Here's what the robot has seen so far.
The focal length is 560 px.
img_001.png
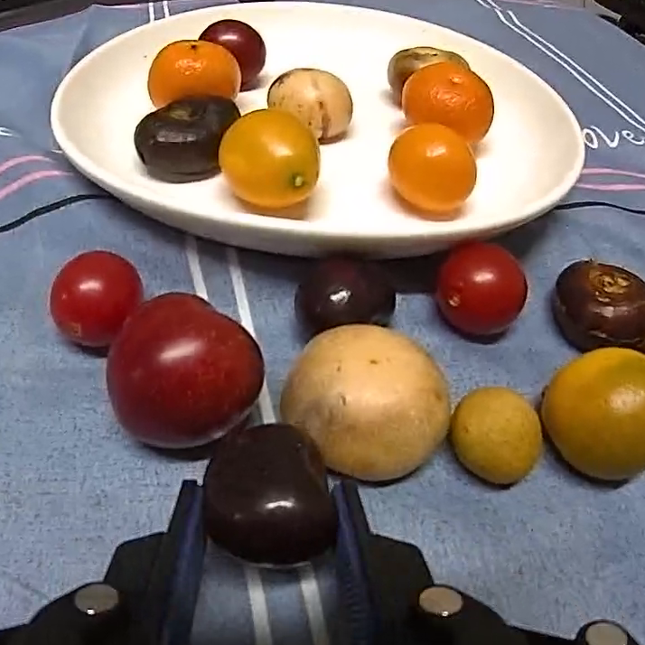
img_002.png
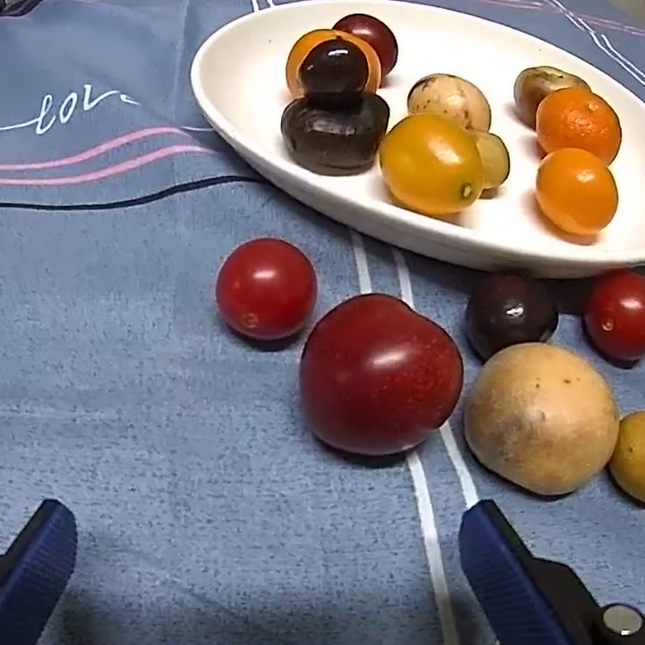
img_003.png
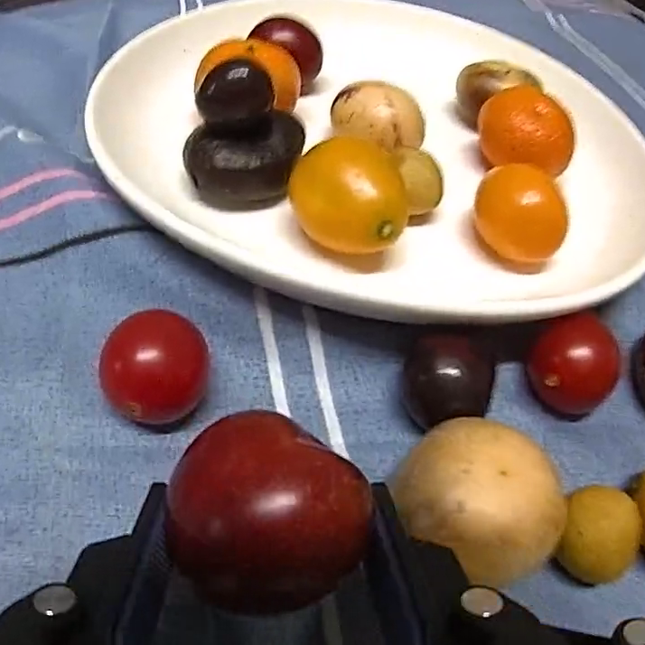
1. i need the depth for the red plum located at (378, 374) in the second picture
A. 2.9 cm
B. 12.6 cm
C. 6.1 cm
B
